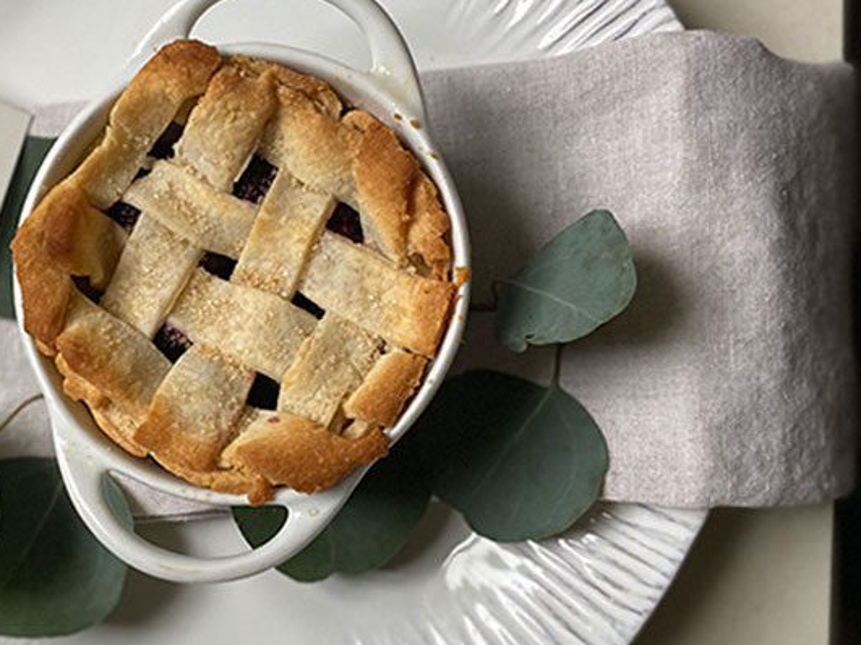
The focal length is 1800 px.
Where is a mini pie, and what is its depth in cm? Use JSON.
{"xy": [240, 276], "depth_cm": 44.9}
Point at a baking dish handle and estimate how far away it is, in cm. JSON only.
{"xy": [174, 563], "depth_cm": 44.5}
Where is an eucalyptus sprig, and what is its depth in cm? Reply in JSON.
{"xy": [68, 580], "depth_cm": 49.6}
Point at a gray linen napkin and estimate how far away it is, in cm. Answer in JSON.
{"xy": [534, 170], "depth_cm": 48.5}
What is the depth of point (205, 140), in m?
0.447
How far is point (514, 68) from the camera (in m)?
0.484
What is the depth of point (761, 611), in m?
0.505
